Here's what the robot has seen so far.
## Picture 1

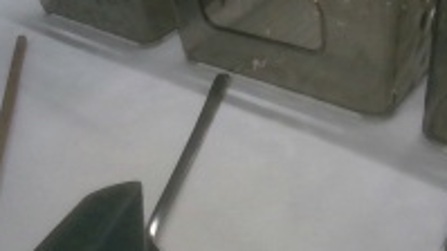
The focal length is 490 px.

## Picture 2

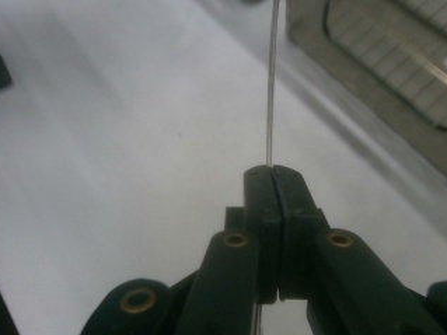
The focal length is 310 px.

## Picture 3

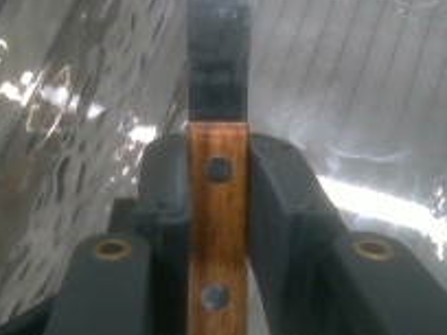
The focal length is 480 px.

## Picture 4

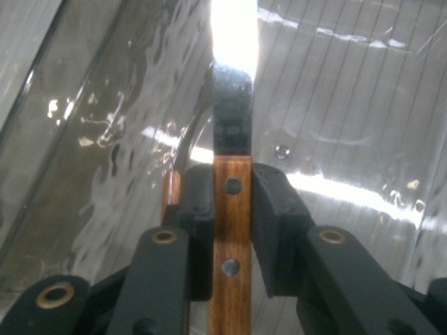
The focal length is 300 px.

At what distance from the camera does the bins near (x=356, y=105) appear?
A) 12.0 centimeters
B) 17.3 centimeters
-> B
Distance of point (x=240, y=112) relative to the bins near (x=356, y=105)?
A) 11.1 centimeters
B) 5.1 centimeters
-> A
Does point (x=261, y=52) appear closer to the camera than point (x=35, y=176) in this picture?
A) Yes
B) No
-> B
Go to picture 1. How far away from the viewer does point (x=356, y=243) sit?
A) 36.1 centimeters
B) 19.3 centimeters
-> B
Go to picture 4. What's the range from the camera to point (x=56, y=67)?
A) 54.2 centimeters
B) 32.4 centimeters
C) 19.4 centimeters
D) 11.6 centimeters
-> D
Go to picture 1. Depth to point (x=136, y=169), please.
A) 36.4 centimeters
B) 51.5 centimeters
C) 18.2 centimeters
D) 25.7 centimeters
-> D
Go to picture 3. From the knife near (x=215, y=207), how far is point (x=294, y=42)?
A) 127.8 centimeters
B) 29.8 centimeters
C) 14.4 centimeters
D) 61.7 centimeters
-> C
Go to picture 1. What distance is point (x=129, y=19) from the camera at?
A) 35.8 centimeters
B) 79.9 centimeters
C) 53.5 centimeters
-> A
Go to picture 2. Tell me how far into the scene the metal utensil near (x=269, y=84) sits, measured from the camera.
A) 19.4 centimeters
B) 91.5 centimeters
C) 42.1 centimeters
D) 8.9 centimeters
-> A
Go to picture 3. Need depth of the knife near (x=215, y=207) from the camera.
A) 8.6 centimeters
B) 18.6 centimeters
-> A
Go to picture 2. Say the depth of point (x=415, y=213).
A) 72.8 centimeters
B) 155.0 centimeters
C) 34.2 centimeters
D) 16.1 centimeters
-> D
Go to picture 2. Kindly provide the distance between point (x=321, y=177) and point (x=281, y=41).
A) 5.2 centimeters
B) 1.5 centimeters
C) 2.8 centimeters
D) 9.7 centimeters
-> D
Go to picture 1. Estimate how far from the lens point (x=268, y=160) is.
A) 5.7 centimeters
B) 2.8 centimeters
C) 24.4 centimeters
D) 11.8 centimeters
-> C
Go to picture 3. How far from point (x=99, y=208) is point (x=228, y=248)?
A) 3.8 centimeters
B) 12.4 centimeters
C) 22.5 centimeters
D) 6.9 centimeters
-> B
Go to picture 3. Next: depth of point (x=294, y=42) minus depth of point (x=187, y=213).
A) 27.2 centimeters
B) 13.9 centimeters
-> B
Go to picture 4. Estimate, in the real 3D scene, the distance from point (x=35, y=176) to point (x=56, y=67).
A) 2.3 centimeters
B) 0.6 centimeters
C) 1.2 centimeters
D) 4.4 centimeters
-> D
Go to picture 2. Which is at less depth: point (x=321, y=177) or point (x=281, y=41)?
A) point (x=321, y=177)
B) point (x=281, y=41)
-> A
